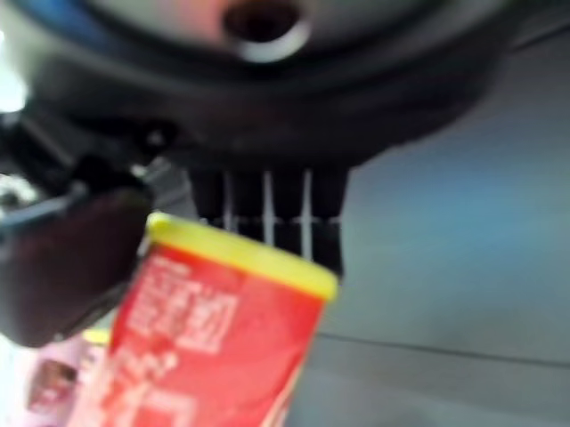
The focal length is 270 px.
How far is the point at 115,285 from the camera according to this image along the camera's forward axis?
0.096 meters

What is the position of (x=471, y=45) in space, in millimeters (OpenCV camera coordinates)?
(31, -29, 44)

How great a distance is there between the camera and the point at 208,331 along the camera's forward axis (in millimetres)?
89

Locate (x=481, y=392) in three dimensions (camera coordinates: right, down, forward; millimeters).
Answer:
(164, 140, 217)

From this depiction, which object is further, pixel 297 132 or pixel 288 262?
pixel 288 262

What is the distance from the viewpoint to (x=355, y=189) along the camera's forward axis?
0.347 metres

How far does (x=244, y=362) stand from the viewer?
9.4 cm

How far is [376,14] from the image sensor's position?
4.0cm

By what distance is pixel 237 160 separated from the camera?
0.082 m

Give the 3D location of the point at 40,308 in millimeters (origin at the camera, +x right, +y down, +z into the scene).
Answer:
(-74, 26, 82)

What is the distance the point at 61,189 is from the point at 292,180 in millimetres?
73

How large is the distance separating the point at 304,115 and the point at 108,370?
112 millimetres

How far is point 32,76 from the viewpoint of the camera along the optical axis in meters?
0.051

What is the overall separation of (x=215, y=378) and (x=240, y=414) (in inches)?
0.66

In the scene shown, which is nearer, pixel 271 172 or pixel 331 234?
pixel 271 172

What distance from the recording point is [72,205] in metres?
0.071

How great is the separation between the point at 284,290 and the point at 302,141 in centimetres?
4.8

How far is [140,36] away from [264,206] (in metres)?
0.082

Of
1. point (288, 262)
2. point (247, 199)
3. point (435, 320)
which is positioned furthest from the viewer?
point (435, 320)

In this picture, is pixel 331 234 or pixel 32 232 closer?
pixel 32 232

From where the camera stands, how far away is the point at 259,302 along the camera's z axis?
8.8 cm

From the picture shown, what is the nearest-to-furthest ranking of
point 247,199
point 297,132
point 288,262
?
point 297,132 → point 288,262 → point 247,199

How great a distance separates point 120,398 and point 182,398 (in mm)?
23
